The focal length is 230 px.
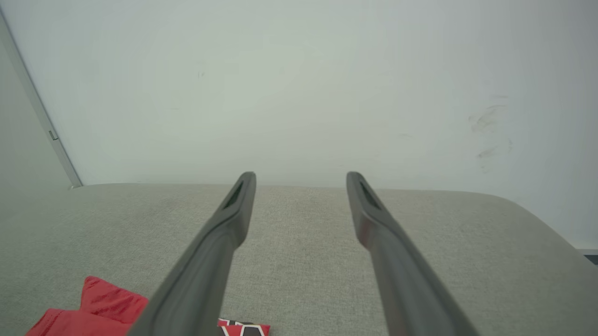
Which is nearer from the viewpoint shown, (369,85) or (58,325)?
(58,325)

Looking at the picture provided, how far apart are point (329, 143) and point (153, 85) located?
1.790 feet

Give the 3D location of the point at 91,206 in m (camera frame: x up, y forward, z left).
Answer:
(-0.090, 0.483, 0.450)

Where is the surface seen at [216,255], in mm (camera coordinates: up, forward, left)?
(-27, 69, 25)

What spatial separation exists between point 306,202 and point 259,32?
43.6 centimetres

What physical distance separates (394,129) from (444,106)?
0.125 m

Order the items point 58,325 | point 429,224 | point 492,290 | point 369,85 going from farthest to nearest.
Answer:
point 369,85
point 429,224
point 492,290
point 58,325

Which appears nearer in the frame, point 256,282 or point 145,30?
point 256,282

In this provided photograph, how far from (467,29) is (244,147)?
0.624 meters

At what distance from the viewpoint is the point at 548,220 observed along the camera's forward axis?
0.616 m

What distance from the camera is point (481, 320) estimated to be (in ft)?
0.728

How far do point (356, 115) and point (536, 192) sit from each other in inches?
21.10

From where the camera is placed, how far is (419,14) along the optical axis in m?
0.492

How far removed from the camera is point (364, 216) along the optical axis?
82 mm

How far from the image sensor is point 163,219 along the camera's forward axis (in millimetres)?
414

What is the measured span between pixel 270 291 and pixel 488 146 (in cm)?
63.6

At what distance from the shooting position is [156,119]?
2.333ft

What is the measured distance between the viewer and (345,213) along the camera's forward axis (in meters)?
0.398

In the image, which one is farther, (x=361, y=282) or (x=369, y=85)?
(x=369, y=85)

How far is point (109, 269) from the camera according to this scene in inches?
12.18

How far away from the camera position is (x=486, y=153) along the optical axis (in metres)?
0.578

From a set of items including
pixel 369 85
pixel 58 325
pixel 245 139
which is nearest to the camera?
pixel 58 325

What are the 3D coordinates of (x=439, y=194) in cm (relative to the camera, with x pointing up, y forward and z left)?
(-5.7, 45.3, -28.6)
